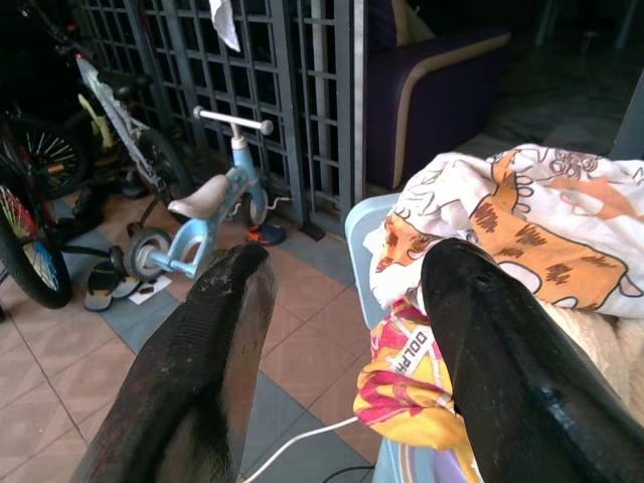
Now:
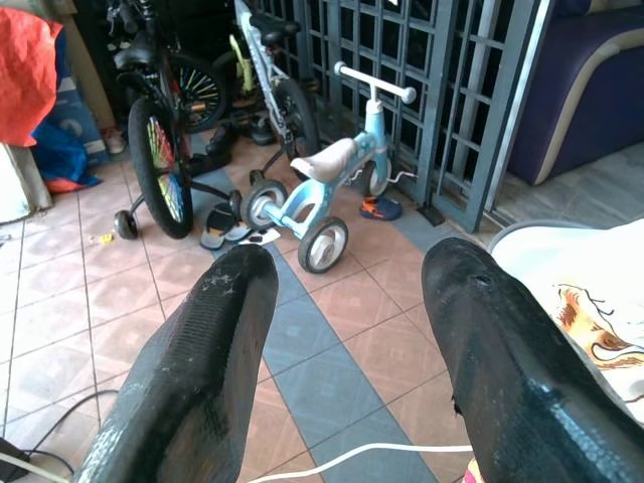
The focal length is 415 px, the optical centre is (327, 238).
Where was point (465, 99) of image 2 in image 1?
[317, 124]
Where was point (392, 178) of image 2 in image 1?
[270, 205]
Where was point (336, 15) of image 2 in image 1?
[186, 66]
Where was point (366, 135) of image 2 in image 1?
[237, 169]
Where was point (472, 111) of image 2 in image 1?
[326, 133]
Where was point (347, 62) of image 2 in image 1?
[205, 107]
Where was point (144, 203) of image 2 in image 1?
[9, 279]
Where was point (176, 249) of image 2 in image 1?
[57, 320]
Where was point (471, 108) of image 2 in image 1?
[324, 131]
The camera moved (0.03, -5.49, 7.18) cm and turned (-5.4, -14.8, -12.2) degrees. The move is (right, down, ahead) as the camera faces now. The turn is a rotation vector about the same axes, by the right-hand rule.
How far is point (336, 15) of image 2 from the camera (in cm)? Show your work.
Same point in image 1: (186, 66)
Lens distortion: small
Without the rotation = (186, 66) rotated by (5.4, 14.8, 12.2) degrees = (337, 11)
Shift in y = 11 - 15 = -4 px, too small to triangulate
Depth ~ 146.9 cm
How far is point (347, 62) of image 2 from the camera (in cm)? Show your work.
Same point in image 1: (205, 107)
Lens distortion: small
Without the rotation = (205, 107) rotated by (5.4, 14.8, 12.2) degrees = (347, 56)
Shift in y = 56 - 62 = -6 px, too small to triangulate
Depth ~ 153.2 cm
